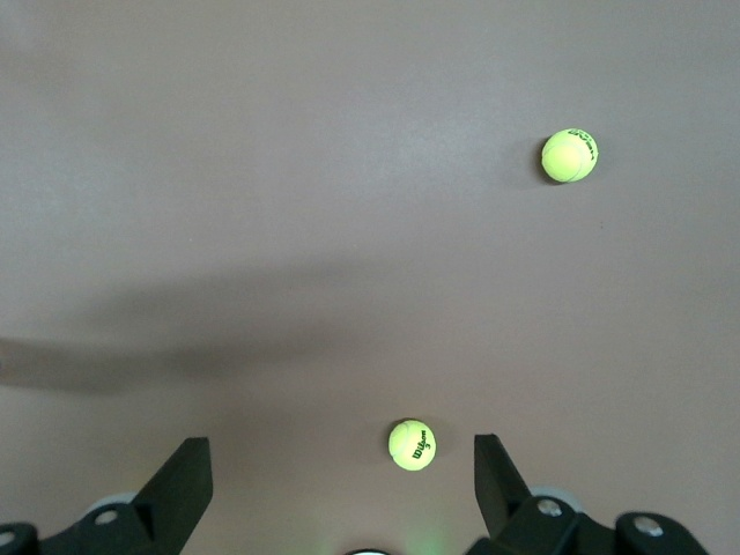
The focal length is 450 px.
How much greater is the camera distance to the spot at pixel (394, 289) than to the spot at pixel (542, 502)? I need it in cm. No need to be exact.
54 cm
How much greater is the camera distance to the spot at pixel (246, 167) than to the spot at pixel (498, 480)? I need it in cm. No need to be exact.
48 cm
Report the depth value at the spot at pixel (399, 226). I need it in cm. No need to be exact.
62 cm
